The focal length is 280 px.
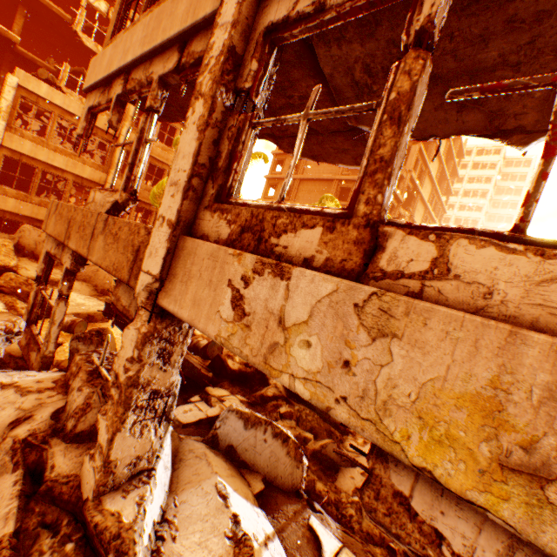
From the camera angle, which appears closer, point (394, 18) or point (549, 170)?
point (549, 170)

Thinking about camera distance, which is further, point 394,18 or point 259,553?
point 259,553

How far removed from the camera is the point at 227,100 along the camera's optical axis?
8.45ft

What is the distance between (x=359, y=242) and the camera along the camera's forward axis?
161 centimetres

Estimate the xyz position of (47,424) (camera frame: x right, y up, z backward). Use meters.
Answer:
(-2.67, -1.68, -3.21)

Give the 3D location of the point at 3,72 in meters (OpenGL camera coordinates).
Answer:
(-17.37, 12.98, -17.56)

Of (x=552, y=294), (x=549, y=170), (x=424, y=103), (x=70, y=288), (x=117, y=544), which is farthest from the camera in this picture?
(x=70, y=288)

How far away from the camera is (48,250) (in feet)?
18.4

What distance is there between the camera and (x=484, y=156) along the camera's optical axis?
57719 millimetres

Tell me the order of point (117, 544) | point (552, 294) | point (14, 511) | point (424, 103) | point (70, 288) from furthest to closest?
point (70, 288) → point (424, 103) → point (14, 511) → point (117, 544) → point (552, 294)

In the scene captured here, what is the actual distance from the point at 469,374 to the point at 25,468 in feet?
13.6

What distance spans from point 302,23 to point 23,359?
767 cm

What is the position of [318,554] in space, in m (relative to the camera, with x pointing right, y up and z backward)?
(0.47, -3.22, -3.25)

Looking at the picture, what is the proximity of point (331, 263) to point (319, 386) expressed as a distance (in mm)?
712

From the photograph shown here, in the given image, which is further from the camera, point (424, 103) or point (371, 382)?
point (424, 103)

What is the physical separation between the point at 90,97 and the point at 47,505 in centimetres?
676

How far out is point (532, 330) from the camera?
3.55 ft

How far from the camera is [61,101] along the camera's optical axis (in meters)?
14.6

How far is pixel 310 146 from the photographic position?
5680 millimetres

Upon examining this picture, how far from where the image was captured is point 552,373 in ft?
3.16

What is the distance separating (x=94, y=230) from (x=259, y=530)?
4321mm

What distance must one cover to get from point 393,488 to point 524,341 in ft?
2.82

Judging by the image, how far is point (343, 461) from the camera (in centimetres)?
512
